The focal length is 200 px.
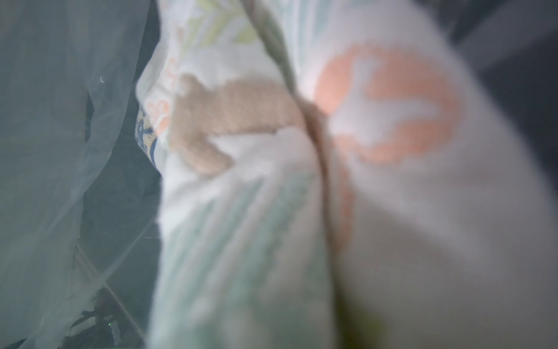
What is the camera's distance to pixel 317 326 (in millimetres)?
62

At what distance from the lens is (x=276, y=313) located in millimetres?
66

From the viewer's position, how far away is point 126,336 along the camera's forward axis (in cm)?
32.7

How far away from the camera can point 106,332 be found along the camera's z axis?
340 mm

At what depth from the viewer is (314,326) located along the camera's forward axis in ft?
0.20

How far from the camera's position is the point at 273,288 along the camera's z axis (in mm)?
72
